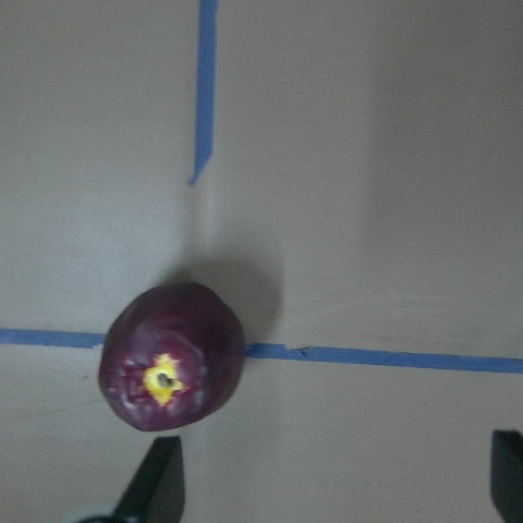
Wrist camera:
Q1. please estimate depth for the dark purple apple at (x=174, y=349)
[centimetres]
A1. The dark purple apple at (x=174, y=349) appears at a camera distance of 24.3 cm.

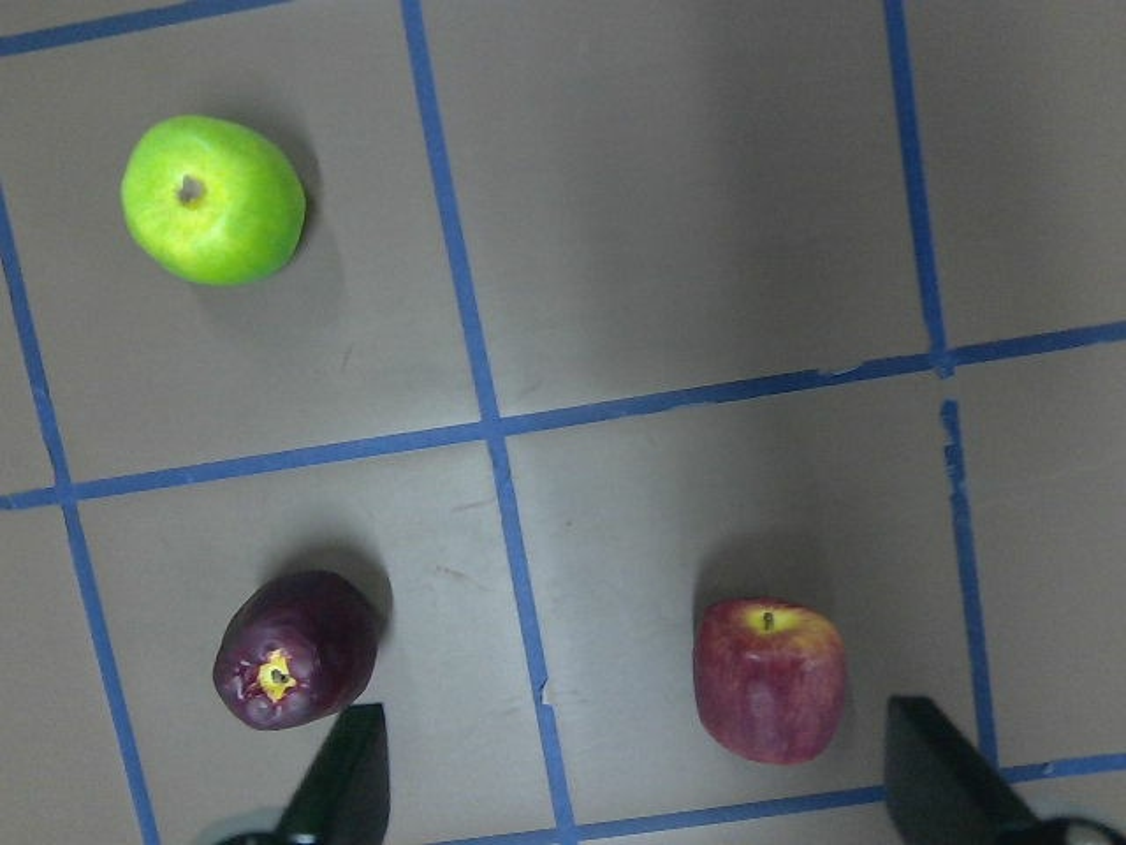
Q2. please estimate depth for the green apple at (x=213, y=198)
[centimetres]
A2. The green apple at (x=213, y=198) appears at a camera distance of 36.1 cm.

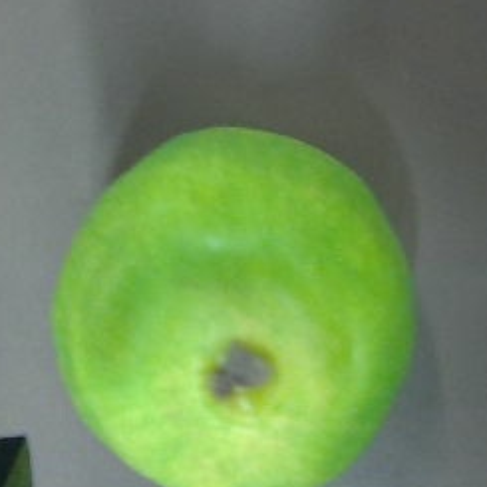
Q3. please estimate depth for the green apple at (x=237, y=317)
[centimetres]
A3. The green apple at (x=237, y=317) appears at a camera distance of 16.8 cm.

